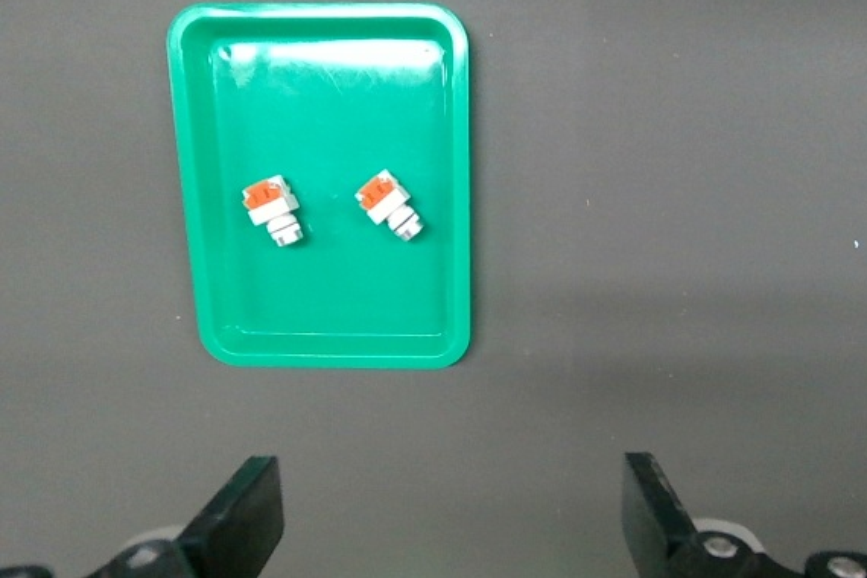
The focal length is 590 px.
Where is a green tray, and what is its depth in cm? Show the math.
Pixel: (323, 96)
Opposite edges: (319, 3), (319, 365)
Size in pixels = 365 - 3 = 362 px
Actual size ≈ 33.1 cm
Depth = focal length * actual size / size in pixels = 590 * 33.1 / 362 = 53.9 cm
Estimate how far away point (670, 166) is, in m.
0.552
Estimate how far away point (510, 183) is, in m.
0.559
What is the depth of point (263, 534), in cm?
14.2
